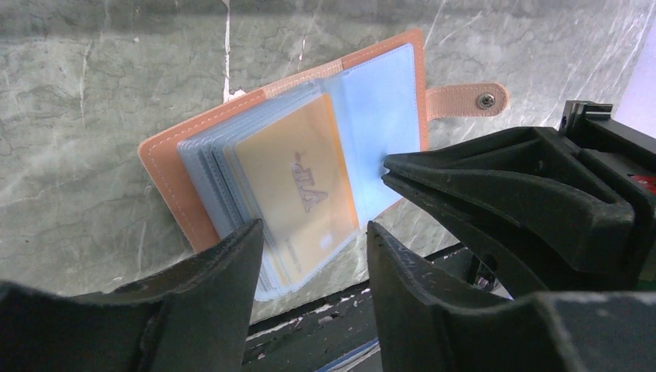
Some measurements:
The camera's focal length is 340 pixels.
**What is the projected distance from the fingertips to the card holder @ (173, 182) along the approach direction? Tell me briefly.**
7 mm more.

**The distance from the gripper fingertips to the yellowish-tan credit card @ (299, 182) is what? Tell me briefly.**
Something like 23 mm.

**Estimate how far the card holder @ (173, 182) sits to the left or right of the gripper tips. Tell me briefly.**
For the card holder @ (173, 182): 57 mm left.

